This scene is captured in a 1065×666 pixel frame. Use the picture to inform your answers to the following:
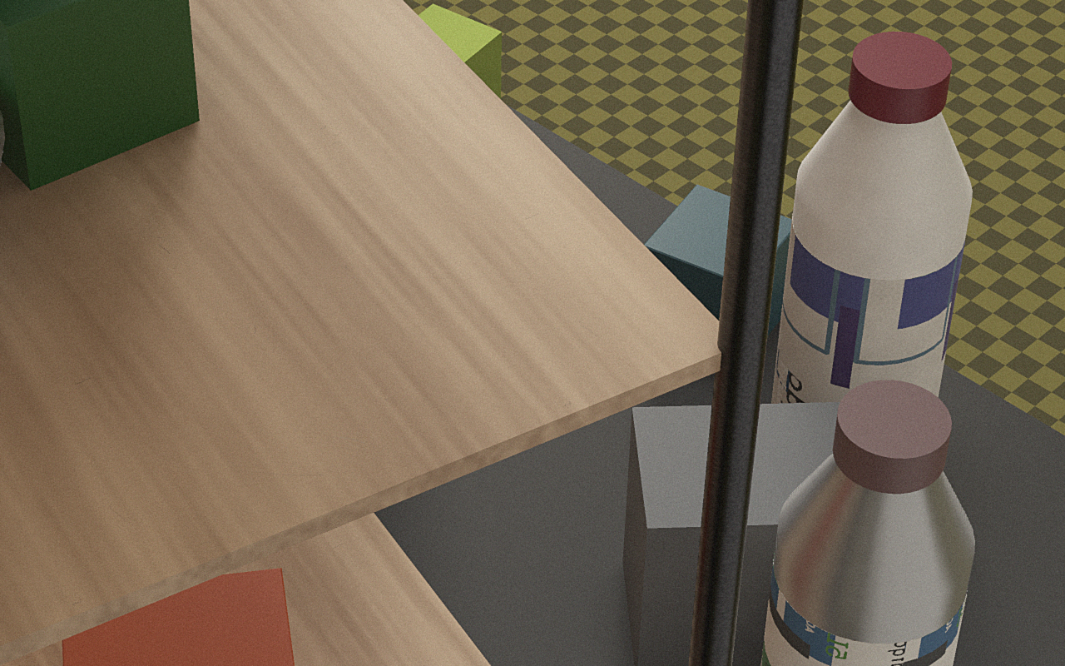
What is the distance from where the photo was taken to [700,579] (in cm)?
60.2

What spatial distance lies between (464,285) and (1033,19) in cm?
183.0

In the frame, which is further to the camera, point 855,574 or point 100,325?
point 855,574

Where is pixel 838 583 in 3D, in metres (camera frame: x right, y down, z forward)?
(0.082, 0.067, 0.663)

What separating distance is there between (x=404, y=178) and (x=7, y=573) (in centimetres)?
15.0

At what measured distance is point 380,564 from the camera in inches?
31.47

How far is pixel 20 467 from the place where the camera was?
1.713 ft

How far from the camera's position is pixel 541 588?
2.625 ft

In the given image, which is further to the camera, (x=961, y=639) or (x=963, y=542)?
(x=961, y=639)

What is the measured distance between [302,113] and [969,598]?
0.30 m

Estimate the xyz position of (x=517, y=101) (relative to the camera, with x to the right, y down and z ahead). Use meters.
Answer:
(-0.013, -0.206, 2.202)

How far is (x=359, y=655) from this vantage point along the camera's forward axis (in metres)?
0.77

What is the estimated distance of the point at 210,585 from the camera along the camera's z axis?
27.81 inches

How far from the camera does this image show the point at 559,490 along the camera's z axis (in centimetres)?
83.3

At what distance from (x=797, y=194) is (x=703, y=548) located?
21.3 centimetres

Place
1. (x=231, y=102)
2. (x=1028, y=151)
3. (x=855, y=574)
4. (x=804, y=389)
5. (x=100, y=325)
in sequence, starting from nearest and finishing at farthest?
1. (x=100, y=325)
2. (x=231, y=102)
3. (x=855, y=574)
4. (x=804, y=389)
5. (x=1028, y=151)

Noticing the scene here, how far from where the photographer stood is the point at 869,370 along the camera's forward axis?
2.615ft
